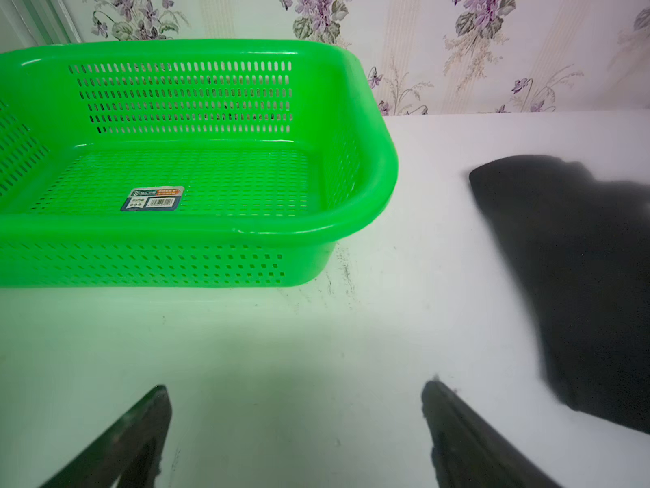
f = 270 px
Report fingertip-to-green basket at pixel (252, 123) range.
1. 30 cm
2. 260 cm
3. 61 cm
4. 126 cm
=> 1.
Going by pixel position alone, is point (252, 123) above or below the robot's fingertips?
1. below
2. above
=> 2.
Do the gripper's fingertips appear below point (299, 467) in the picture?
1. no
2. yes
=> 1.
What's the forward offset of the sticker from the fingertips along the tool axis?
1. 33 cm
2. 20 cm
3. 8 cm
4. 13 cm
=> 2.
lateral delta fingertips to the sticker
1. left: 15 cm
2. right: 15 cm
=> 1.
